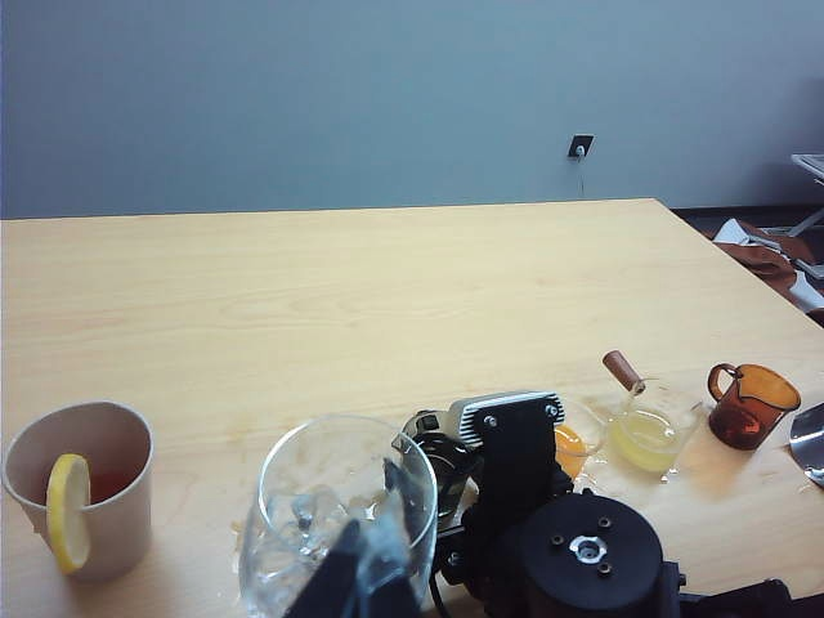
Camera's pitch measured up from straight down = 53°
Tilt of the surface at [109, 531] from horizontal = 82°
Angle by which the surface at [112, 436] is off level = 81°
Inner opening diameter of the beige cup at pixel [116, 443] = 2.8 inches
